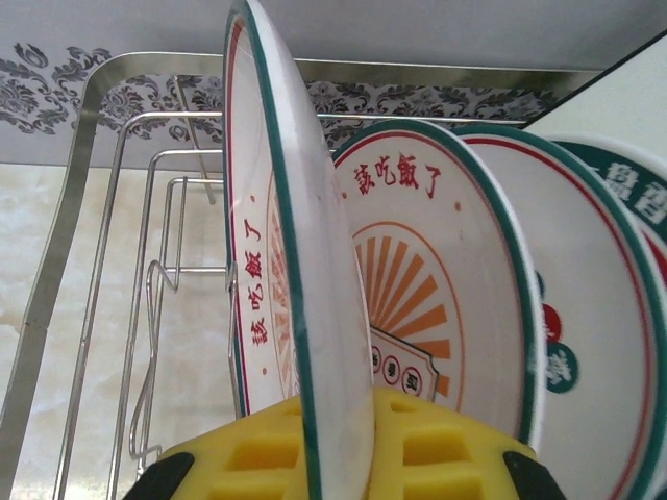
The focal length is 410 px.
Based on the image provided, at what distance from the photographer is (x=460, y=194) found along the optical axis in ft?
0.411

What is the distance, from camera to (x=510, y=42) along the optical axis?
0.659 ft

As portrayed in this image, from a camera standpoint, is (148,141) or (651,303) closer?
(651,303)

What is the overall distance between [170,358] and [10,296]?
0.362 feet

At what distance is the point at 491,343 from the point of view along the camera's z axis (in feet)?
0.366

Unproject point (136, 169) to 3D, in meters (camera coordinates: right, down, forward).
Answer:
(-0.143, -0.062, 0.296)

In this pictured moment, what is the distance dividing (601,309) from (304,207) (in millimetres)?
110

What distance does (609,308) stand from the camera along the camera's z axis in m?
0.122

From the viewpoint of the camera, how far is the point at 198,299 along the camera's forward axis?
10.55 inches

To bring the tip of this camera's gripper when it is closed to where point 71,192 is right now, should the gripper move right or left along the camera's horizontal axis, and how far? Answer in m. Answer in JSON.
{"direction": "left", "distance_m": 0.108}

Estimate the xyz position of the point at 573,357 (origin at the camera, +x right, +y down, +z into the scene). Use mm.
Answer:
(78, 34, 132)

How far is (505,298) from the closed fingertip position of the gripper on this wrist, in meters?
0.051

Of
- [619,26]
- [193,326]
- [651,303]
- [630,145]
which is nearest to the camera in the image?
[651,303]

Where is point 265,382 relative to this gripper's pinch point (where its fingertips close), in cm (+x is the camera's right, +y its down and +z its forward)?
(-2.6, 1.3, 6.0)

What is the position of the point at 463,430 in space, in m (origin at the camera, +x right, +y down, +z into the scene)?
(0.022, 0.030, 0.070)

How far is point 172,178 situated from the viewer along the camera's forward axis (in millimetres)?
296

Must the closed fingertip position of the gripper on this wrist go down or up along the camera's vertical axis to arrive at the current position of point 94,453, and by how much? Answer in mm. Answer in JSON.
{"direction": "down", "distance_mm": 79}

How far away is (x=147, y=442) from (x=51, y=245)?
13.8 cm

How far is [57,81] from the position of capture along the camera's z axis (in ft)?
0.724

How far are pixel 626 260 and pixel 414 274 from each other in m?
0.065

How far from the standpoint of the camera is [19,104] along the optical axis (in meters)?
0.237

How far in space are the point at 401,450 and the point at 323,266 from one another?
34 mm

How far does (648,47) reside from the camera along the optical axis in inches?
6.43

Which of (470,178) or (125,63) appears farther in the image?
(125,63)

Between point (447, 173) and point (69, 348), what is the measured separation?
0.247 m

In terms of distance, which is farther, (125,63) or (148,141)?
(148,141)

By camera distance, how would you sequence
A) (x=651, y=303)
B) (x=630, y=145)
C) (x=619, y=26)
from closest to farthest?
(x=651, y=303)
(x=630, y=145)
(x=619, y=26)
